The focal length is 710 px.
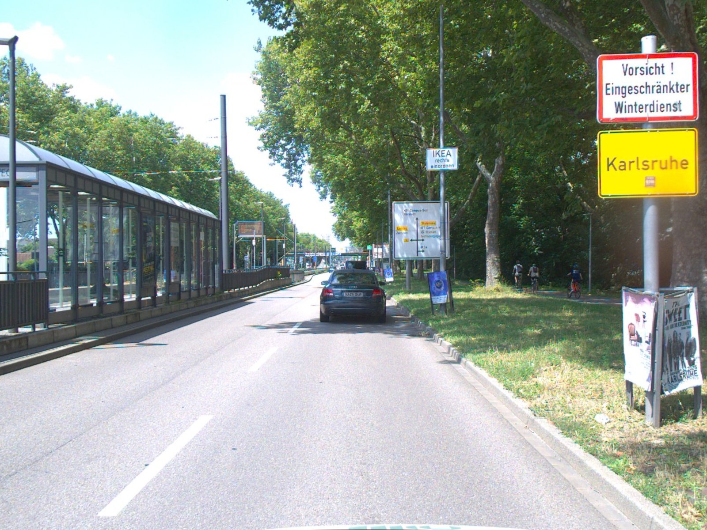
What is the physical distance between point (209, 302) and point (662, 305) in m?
15.8

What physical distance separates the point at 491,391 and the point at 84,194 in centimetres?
944

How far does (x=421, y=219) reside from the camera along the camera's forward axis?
41381 millimetres

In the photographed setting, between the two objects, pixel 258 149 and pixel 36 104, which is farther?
pixel 36 104

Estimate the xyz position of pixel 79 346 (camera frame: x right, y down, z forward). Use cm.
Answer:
(-497, 141, 1305)

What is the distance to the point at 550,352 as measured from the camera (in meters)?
11.8

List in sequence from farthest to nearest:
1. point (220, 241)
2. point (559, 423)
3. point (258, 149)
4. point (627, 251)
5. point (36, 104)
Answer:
point (36, 104)
point (258, 149)
point (627, 251)
point (220, 241)
point (559, 423)

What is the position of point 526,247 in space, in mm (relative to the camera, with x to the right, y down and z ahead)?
(15013, -1403, 61501)

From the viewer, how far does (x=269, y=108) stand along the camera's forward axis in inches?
1851

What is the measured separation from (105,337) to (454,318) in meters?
8.87

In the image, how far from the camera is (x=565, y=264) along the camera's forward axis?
6163 centimetres

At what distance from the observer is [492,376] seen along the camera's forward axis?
9608 mm

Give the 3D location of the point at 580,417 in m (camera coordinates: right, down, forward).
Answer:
(2.20, 1.41, 6.89)

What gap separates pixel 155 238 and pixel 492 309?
10.3m

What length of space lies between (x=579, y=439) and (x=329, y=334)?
11315 mm

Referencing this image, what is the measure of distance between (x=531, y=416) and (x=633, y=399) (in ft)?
3.31

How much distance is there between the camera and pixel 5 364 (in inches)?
414

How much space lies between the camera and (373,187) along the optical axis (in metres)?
55.4

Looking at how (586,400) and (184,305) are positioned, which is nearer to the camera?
(586,400)

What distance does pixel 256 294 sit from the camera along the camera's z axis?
3810 centimetres

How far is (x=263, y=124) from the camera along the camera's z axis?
47863 mm

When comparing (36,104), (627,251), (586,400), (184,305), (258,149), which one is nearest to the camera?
(586,400)

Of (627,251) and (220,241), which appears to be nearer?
(220,241)
